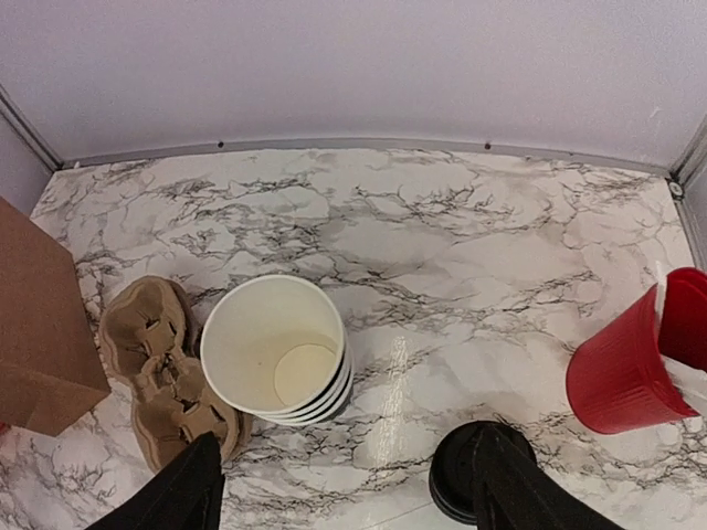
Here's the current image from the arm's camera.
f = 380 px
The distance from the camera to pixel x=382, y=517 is 28.9 cm.
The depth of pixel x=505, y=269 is 39.2 cm.
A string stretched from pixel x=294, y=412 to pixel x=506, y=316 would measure 25.4 cm.
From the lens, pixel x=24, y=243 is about 37.2 cm away.
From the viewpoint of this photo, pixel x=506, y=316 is 36.7 cm away.
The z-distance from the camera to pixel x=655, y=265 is 36.3 cm.
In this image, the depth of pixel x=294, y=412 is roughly 20.9 cm.
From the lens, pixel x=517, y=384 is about 33.1 cm away.
